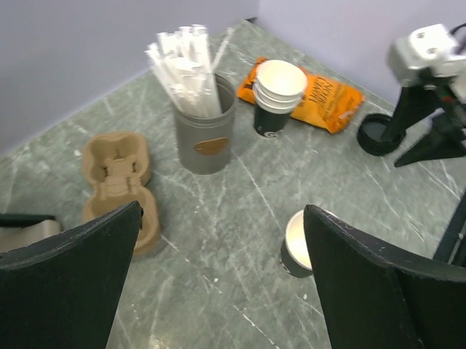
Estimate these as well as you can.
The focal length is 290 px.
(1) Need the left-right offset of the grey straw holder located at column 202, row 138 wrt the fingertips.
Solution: From here, 4.4cm left.
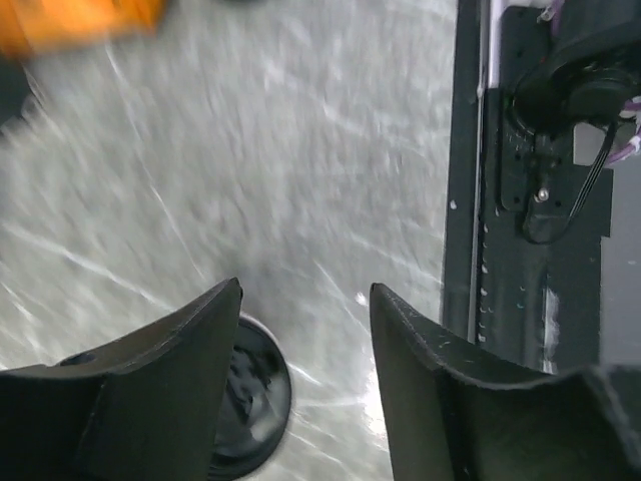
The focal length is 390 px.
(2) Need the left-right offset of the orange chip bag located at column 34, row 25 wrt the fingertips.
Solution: From here, 23.3cm left.
